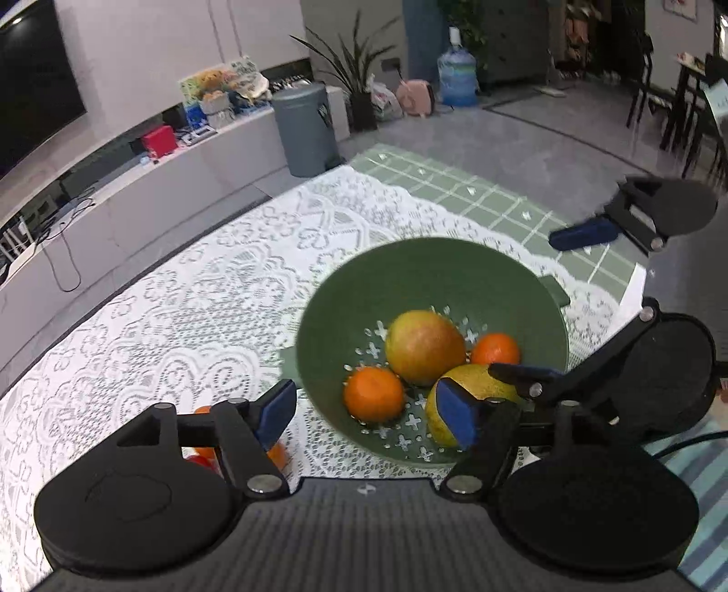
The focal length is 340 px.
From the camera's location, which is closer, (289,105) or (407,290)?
(407,290)

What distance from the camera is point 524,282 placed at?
256 millimetres

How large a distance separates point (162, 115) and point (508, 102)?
7.459ft

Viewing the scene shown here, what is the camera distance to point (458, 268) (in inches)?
11.77

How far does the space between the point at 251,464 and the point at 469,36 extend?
2.68m

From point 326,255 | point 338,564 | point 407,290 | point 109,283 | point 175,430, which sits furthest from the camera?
point 109,283

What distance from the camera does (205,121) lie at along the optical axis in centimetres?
134.1

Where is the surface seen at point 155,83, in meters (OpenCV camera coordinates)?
(-0.973, -1.022, 1.097)

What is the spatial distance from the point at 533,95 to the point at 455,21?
3.121ft

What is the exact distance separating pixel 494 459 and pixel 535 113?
8.311 ft

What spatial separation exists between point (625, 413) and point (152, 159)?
1.72 metres

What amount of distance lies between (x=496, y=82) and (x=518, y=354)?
2.75 metres

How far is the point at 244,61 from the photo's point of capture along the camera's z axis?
4.240ft

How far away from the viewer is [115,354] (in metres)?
0.35

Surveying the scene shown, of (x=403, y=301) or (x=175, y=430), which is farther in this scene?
(x=403, y=301)

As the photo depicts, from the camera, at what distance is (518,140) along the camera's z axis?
155.4cm

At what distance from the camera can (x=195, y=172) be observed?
1.28 meters

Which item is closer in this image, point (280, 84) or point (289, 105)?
point (289, 105)

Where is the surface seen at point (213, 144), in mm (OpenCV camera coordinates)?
(-669, -703, 1265)

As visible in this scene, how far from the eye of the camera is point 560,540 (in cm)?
3.9

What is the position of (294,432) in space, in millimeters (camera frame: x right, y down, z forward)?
(-61, 109, 272)

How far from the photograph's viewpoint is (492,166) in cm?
136.6

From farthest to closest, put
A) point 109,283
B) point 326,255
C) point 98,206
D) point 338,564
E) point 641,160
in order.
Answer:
point 641,160 > point 109,283 > point 98,206 > point 326,255 > point 338,564
